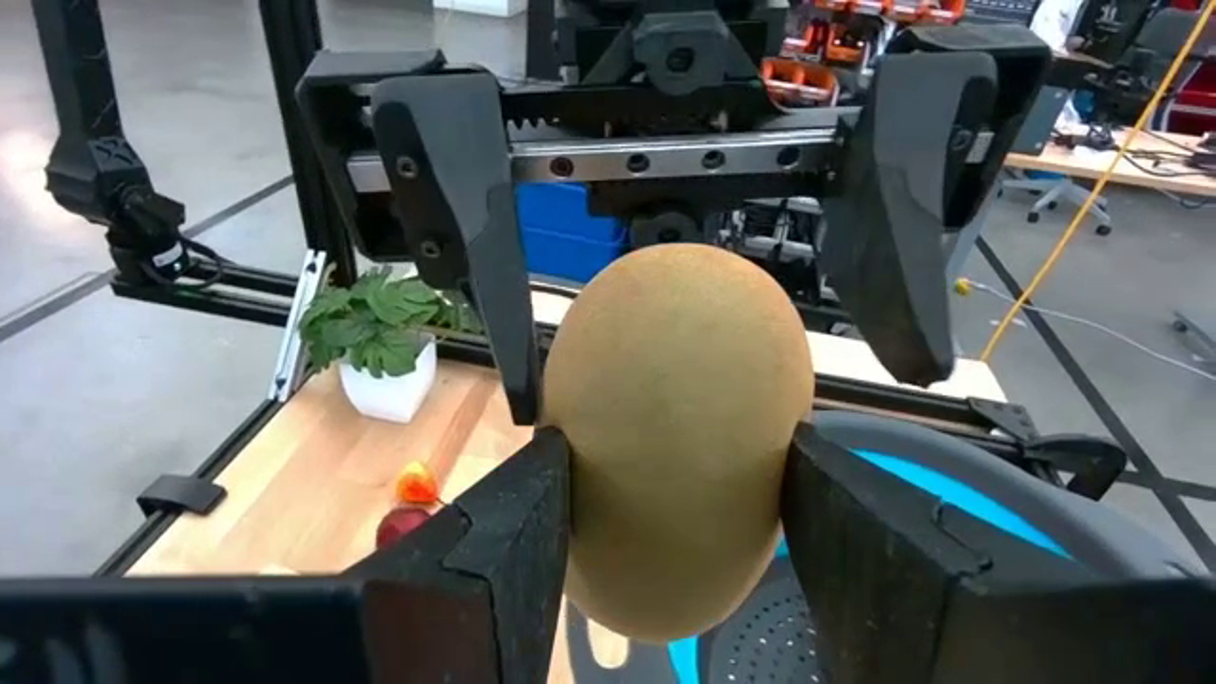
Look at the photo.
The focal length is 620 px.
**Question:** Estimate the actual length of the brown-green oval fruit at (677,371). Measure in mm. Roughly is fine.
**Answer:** 69 mm

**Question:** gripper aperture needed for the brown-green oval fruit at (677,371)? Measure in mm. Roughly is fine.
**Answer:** 40 mm

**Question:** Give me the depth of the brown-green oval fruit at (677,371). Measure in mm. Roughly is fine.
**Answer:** 98 mm

